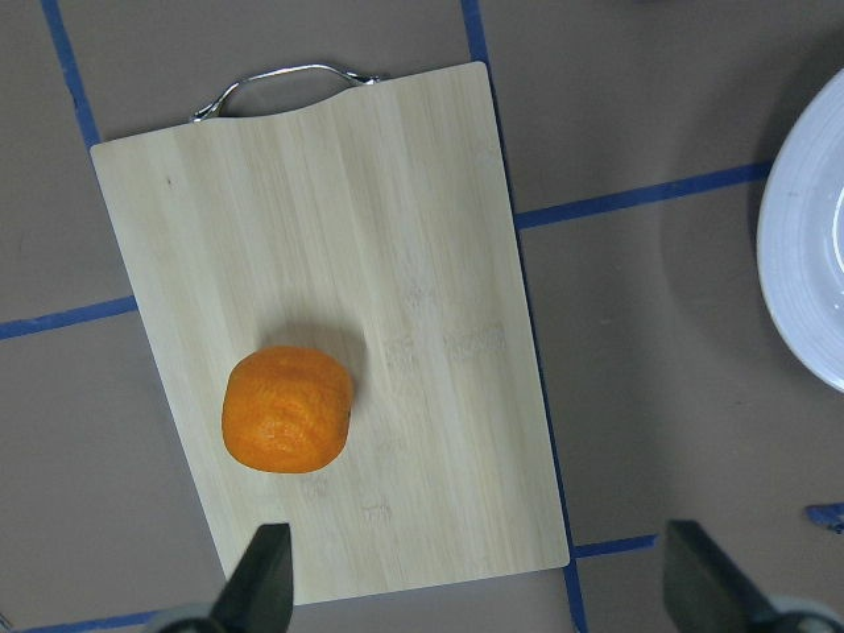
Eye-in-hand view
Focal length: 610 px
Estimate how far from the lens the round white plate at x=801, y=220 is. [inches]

The camera is 13.4 in from the round white plate at x=801, y=220.

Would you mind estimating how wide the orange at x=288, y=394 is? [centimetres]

About 7.0 cm.

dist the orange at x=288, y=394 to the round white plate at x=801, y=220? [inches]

About 11.8 in apart.

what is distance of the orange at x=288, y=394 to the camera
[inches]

About 13.0 in.

